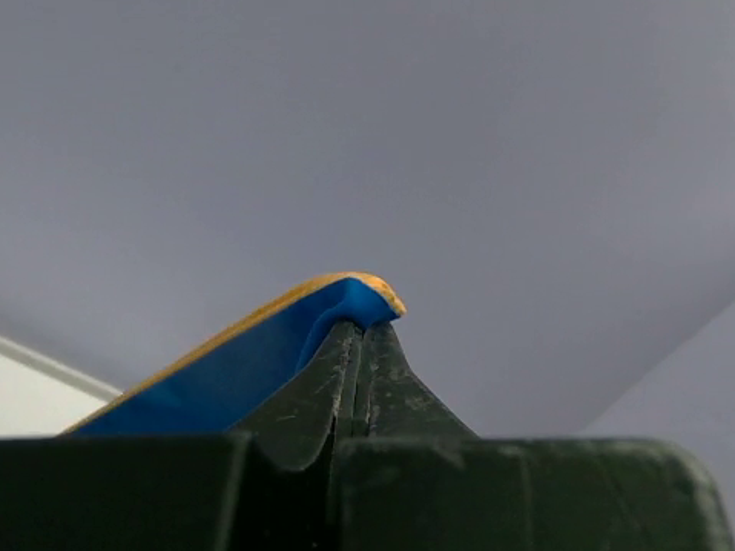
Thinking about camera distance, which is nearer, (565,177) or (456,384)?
(565,177)

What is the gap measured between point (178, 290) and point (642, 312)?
2.175 feet

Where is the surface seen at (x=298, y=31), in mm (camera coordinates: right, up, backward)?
(-66, 235, -575)

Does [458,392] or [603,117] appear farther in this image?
[458,392]

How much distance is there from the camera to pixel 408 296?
30.50 inches

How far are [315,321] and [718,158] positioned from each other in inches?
31.34

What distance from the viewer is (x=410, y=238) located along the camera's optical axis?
0.73m

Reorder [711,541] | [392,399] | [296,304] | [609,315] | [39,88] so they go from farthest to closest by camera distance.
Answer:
[609,315]
[39,88]
[296,304]
[392,399]
[711,541]

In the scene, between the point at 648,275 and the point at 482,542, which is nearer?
the point at 482,542

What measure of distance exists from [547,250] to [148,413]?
69.3 cm

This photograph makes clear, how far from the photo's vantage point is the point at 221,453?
0.122 feet

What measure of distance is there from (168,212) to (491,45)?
0.38 meters

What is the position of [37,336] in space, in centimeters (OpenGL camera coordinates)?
(-36.8, -6.8, -68.0)

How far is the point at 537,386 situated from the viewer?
0.93 metres

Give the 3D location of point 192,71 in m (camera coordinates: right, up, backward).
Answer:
(-0.167, 0.195, -0.575)

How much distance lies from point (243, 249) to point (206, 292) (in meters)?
0.07

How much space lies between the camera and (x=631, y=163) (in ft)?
2.44

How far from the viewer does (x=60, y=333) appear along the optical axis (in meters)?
0.69

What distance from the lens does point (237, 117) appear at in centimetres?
60.6

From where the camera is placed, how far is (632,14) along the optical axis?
24.65 inches

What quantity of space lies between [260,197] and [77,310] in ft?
0.79

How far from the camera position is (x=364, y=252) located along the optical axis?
72.4 cm

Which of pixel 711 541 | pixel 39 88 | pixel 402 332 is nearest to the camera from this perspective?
pixel 711 541
